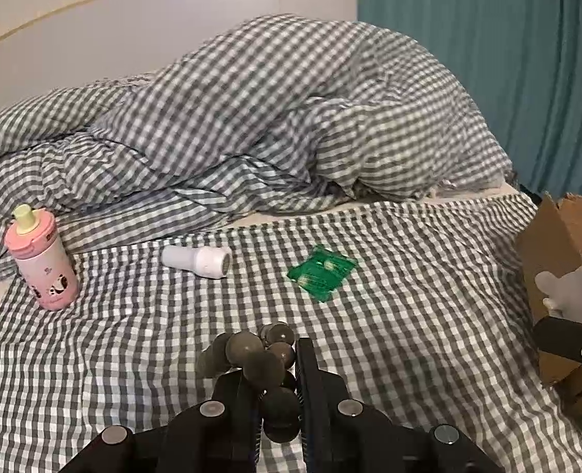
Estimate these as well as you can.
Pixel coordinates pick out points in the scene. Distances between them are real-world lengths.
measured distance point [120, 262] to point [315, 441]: 0.495 m
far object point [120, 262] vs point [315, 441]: Point [120, 262]
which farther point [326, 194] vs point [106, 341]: Point [326, 194]
